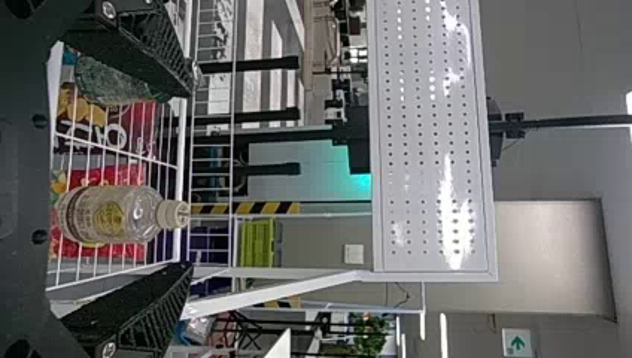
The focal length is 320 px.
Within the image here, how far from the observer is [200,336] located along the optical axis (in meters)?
2.10

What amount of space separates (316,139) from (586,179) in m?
1.83

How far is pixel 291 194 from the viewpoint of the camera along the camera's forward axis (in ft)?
7.64

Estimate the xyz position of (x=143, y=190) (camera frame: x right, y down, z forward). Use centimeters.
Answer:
(-19.6, 1.4, 35.6)

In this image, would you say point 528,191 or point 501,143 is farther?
point 528,191

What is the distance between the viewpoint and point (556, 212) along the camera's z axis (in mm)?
1999

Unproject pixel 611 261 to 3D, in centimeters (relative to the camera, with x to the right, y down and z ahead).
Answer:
(170.7, 49.4, 188.4)

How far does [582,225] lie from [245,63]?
7.395 ft

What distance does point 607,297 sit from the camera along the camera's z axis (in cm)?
188.4

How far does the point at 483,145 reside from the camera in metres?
0.53

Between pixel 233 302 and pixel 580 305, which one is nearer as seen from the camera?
pixel 233 302

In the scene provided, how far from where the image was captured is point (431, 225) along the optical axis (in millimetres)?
519

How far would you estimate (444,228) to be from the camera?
517 millimetres

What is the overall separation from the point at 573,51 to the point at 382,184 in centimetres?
251.8

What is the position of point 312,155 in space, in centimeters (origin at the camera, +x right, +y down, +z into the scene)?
(-6.3, -15.8, 236.4)

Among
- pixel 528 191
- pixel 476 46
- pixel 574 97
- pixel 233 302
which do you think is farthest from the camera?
pixel 528 191

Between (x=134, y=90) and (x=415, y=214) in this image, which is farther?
(x=415, y=214)

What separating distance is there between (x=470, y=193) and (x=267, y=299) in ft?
1.16

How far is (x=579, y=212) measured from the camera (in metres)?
1.98

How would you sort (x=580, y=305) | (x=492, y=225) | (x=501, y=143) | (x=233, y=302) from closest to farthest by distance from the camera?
(x=233, y=302)
(x=492, y=225)
(x=501, y=143)
(x=580, y=305)

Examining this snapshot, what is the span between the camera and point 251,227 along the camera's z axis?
1.95m

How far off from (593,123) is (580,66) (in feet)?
3.74

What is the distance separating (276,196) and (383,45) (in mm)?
1865
